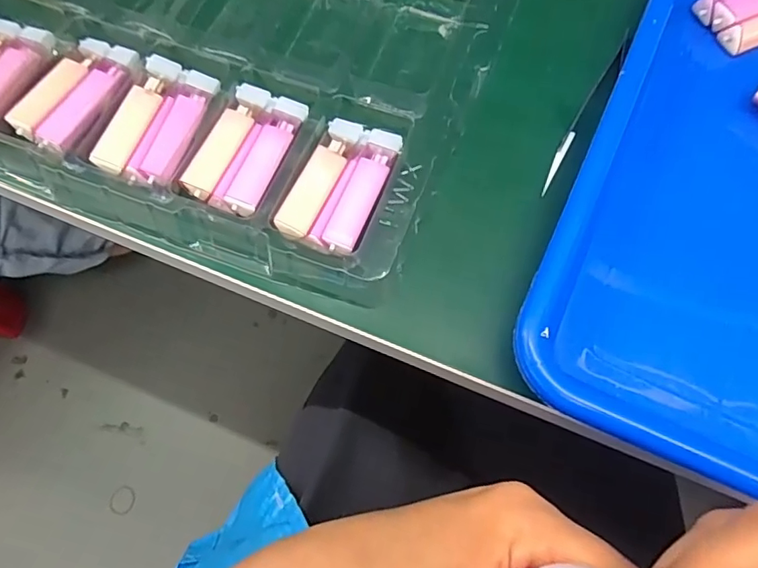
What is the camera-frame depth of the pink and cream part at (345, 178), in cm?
26.1
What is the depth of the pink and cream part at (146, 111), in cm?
27.6
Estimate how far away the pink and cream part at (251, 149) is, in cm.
26.8
